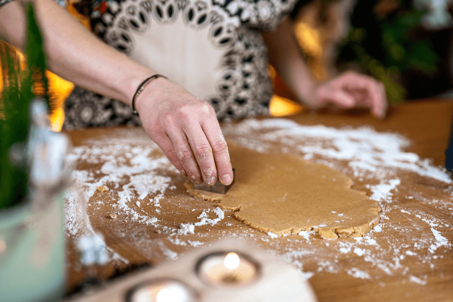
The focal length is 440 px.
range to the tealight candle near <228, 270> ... 30.8 cm
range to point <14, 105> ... 29.4 cm
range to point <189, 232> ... 41.0 cm
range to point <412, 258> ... 38.7 cm
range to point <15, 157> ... 29.4 cm
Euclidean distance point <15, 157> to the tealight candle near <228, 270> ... 16.4 cm
